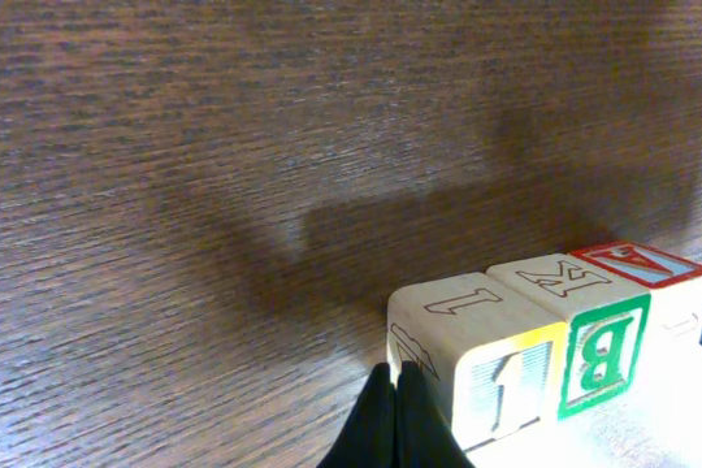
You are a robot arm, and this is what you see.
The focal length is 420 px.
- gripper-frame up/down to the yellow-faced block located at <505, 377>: Up by 0.006 m
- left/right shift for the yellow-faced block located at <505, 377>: Right by 0.023 m
